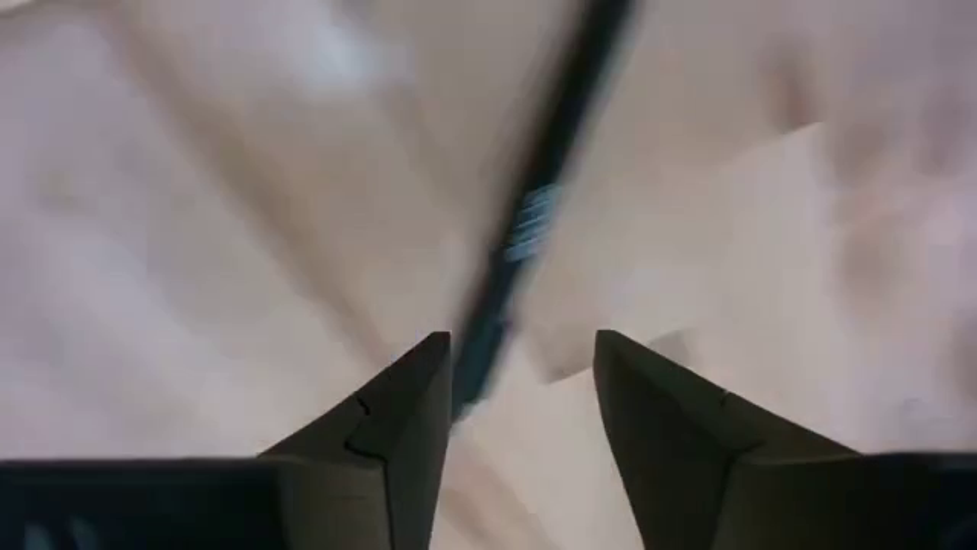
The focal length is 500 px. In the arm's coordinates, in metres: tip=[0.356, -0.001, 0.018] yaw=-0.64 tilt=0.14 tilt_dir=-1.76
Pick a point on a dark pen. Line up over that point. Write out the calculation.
Dark pen: at (525, 229)
Spot straight below the gripper: (520, 299)
Offset right in the picture ≈ 0.000 m
Offset up in the picture ≈ 0.022 m
Picture right, in the arm's axes = (cos(yaw), sin(yaw)) = (cos(-0.64), sin(-0.64)) = (0.802, -0.597)
Picture up, in the arm's axes = (-sin(yaw), cos(yaw)) = (0.597, 0.802)
Move = offset right · picture right + offset up · picture up = 0.000 · (0.802, -0.597) + 0.022 · (0.597, 0.802) = (0.013, 0.018) m
Goal = tip + move = (0.356, -0.001) + (0.013, 0.018) = (0.369, 0.017) m
Distance to move = √(0.013² + 0.018²) = 0.022 m
Lined up already (within 0.02 m)? 0.022 ≥ 0.02, so no
